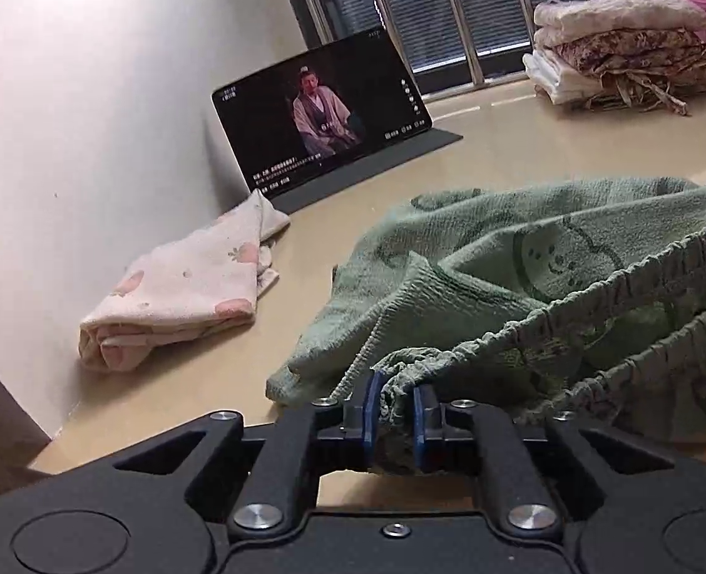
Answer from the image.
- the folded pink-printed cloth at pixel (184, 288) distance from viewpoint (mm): 399
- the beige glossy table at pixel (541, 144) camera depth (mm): 486
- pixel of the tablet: (322, 113)
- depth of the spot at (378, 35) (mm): 648
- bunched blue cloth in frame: no
